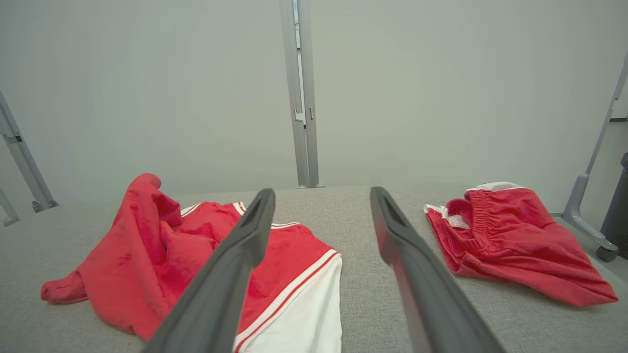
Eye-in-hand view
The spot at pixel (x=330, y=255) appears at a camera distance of 30.6 cm.
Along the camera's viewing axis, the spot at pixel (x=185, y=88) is 73.6 cm out.
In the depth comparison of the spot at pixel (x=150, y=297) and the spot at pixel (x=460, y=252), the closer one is the spot at pixel (x=150, y=297).
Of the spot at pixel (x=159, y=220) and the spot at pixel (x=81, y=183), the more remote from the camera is the spot at pixel (x=81, y=183).
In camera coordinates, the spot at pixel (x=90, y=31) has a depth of 67.7 cm.
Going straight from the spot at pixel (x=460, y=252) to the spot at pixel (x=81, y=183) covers 118.2 cm.
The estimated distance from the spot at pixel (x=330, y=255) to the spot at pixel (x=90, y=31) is 93.5 cm.
